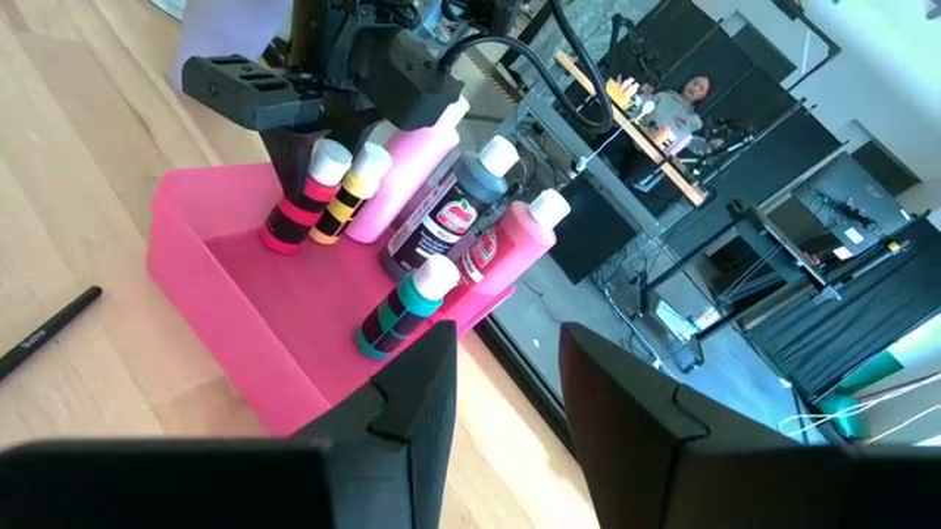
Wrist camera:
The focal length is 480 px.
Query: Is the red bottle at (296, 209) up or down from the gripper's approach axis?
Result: Down
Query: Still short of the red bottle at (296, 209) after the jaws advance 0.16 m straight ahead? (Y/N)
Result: Y
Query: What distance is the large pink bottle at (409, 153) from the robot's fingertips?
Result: 0.32 m
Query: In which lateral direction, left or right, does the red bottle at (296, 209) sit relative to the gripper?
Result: Left
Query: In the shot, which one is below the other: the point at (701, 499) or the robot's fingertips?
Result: The point at (701, 499)
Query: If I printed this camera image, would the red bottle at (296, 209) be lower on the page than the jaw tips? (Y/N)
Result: N
